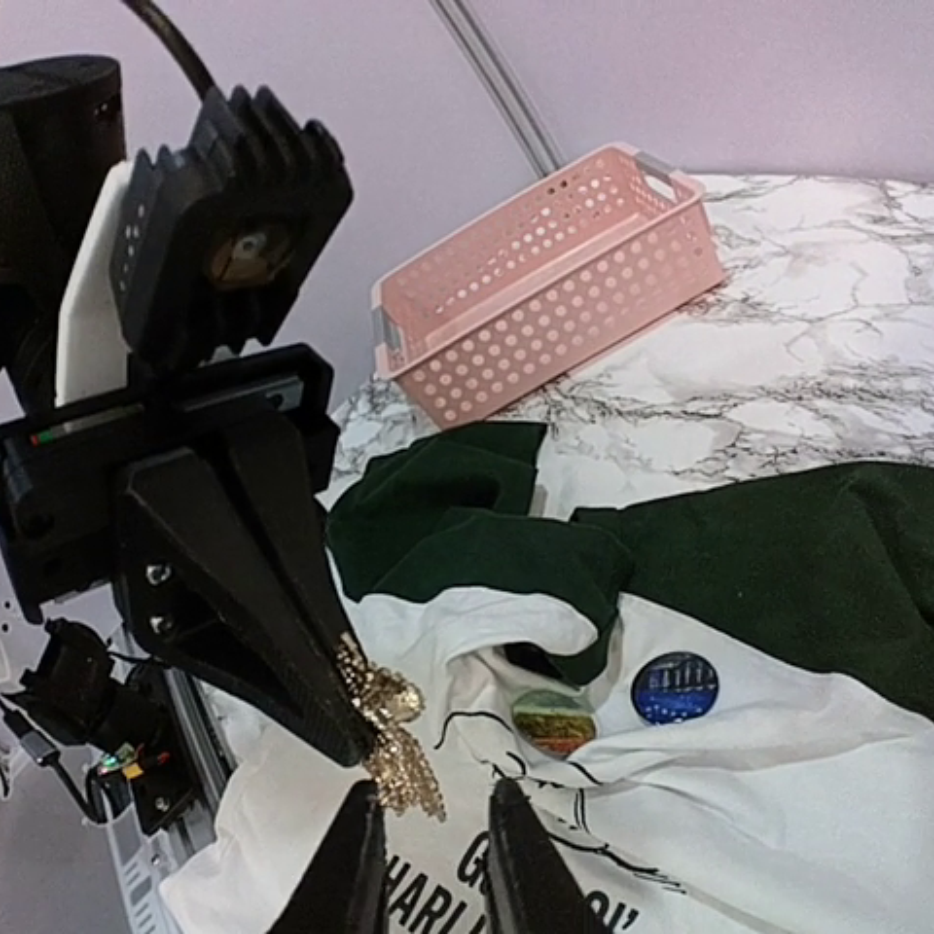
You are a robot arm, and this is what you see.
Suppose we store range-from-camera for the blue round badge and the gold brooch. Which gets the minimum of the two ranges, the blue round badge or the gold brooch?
the gold brooch
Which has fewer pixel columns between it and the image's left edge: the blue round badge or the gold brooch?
the gold brooch
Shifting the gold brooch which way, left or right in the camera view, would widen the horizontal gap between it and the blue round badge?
left
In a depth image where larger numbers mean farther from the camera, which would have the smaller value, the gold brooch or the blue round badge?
the gold brooch
